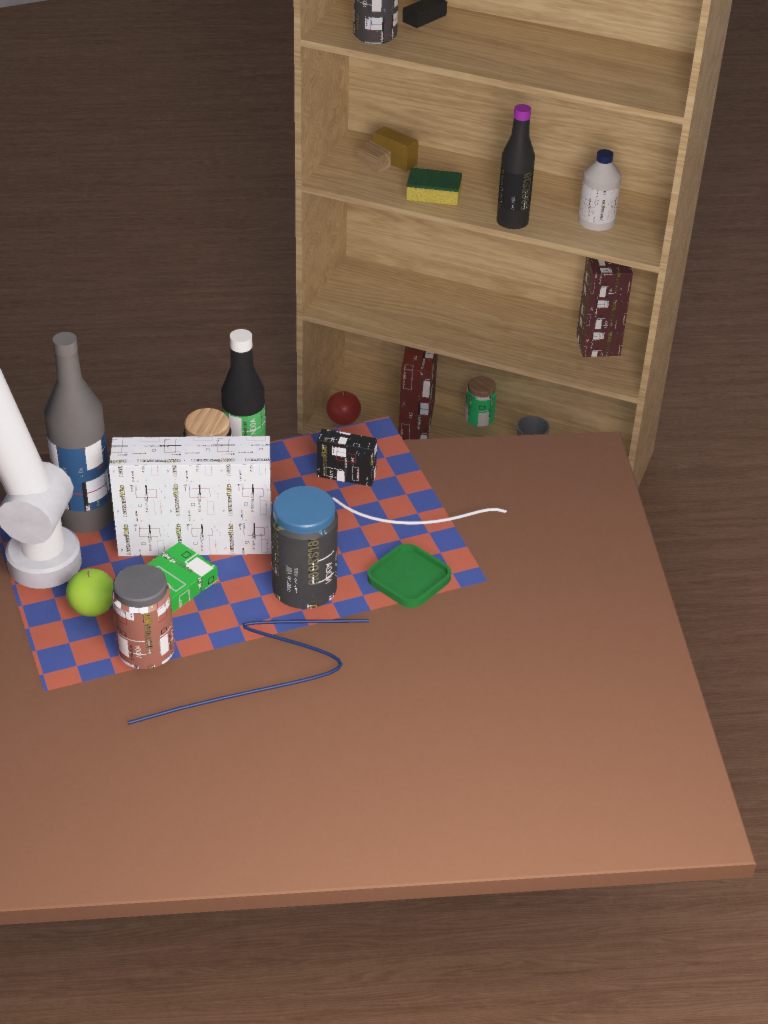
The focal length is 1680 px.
The jar at (143,616) is less than 3 ft from camera, true?
Answer:
no
Which of the bottle at (78,441) and the surface at (725,332) is at the greater distance from the camera?
Answer:
the surface at (725,332)
Figure out the depth difference between the surface at (698,299) and the closer surface at (596,223)
Answer:
3.0 ft
Camera-to-box at (191,494) range?
Answer:
7.2 ft
